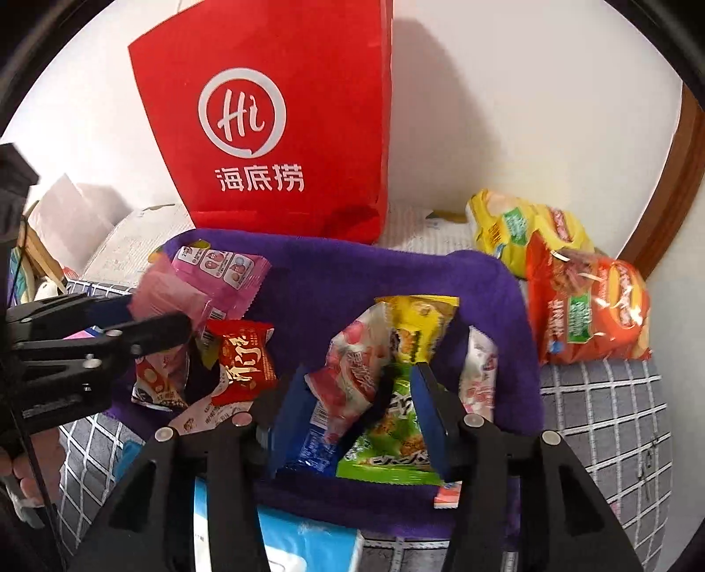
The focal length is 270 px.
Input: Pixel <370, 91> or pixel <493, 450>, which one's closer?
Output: pixel <493, 450>
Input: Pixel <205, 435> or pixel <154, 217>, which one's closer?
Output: pixel <205, 435>
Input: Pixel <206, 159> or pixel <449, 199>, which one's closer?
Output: pixel <206, 159>
